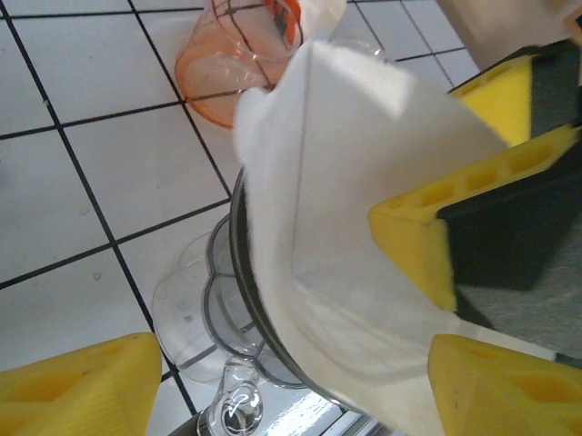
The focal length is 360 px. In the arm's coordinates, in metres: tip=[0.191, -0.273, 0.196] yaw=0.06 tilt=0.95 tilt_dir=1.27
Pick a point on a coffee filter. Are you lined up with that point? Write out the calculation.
Coffee filter: at (346, 182)
Where the gripper would land if lowered vertically: (171, 364)
Gap right in the image ≈ 0.017 m
Gap up in the image ≈ 0.053 m
Image right, in the arm's axes = (cos(yaw), sin(yaw)) = (cos(0.06), sin(0.06)) = (0.998, 0.060)
Image up, in the arm's axes = (-sin(yaw), cos(yaw)) = (-0.060, 0.998)
Move = gap right · image right + gap up · image up = 0.017 · (0.998, 0.060) + 0.053 · (-0.060, 0.998) = (0.014, 0.054) m
Goal = tip + move = (0.191, -0.273) + (0.014, 0.054) = (0.205, -0.219) m
Distance to move = √(0.014² + 0.054²) = 0.056 m
Lined up (within 0.02 m)? 0.056 ≥ 0.02, so no
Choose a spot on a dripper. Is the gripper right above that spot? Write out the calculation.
Dripper: at (238, 263)
Where the gripper would land if lowered vertically: (171, 364)
Gap right in the image ≈ -0.015 m, ignoring height (the point only appears right of the landing spot because of the viewpoint)
Gap up in the image ≈ 0.023 m
Image right, in the arm's axes = (cos(yaw), sin(yaw)) = (cos(0.06), sin(0.06)) = (0.998, 0.060)
Image up, in the arm's axes = (-sin(yaw), cos(yaw)) = (-0.060, 0.998)
Move = gap right · image right + gap up · image up = -0.015 · (0.998, 0.060) + 0.023 · (-0.060, 0.998) = (-0.016, 0.022) m
Goal = tip + move = (0.191, -0.273) + (-0.016, 0.022) = (0.175, -0.251) m
Distance to move = √((-0.016)² + 0.022²) = 0.027 m
Lined up (within 0.02 m)? 0.027 ≥ 0.02, so no
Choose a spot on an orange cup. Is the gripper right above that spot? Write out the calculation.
Orange cup: at (218, 64)
Where the gripper would land if lowered vertically: (171, 364)
Gap right in the image ≈ 0.008 m
Gap up in the image ≈ 0.272 m
Image right, in the arm's axes = (cos(yaw), sin(yaw)) = (cos(0.06), sin(0.06)) = (0.998, 0.060)
Image up, in the arm's axes = (-sin(yaw), cos(yaw)) = (-0.060, 0.998)
Move = gap right · image right + gap up · image up = 0.008 · (0.998, 0.060) + 0.272 · (-0.060, 0.998) = (-0.008, 0.272) m
Goal = tip + move = (0.191, -0.273) + (-0.008, 0.272) = (0.183, -0.001) m
Distance to move = √((-0.008)² + 0.272²) = 0.272 m
Lined up (within 0.02 m)? 0.272 ≥ 0.02, so no
